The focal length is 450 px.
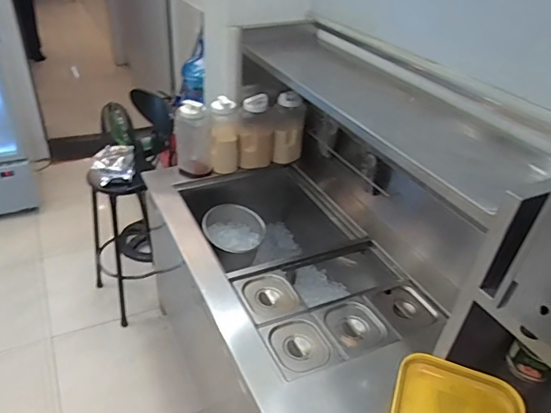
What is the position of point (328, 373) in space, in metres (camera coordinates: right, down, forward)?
(0.121, 0.388, 1.043)

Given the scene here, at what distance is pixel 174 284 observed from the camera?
2.102m

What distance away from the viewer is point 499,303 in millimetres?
807

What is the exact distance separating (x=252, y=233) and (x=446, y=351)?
0.917 metres

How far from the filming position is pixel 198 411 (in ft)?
5.646

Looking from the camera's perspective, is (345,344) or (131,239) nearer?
(345,344)

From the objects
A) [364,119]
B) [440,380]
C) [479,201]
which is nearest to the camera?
[479,201]

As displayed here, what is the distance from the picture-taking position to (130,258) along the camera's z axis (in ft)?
7.993

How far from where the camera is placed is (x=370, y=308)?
1.250m

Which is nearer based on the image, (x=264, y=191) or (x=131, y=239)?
(x=264, y=191)

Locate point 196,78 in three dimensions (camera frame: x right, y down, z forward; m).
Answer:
(-0.422, -0.671, 2.375)

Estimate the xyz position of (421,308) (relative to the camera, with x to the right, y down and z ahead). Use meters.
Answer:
(0.393, 0.279, 1.261)

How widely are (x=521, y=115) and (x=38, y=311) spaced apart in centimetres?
224.4

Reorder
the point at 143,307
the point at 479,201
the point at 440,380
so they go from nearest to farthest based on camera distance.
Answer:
the point at 479,201 → the point at 440,380 → the point at 143,307

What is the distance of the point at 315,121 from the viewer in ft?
5.615

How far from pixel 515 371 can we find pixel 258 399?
0.596 meters

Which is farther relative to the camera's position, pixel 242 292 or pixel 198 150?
pixel 198 150

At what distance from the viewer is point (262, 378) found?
1001 millimetres

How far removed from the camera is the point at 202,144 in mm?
1633

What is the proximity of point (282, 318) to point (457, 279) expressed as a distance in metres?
0.526

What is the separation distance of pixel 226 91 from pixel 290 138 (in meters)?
0.306

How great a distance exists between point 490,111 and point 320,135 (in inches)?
26.05

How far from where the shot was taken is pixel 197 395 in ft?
5.681
